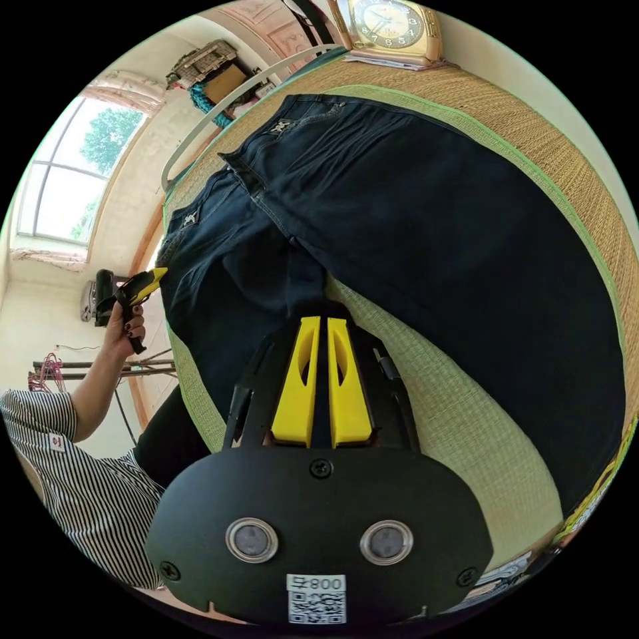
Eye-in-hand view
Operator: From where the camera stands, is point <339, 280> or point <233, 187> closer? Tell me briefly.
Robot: I'd say point <339, 280>.
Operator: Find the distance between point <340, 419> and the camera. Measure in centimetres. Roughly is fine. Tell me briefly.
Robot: Depth: 6 cm.
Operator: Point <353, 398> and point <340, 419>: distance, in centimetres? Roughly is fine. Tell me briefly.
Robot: Close to 1 cm.
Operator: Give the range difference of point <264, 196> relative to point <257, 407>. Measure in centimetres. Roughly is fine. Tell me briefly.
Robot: Estimated 13 cm.
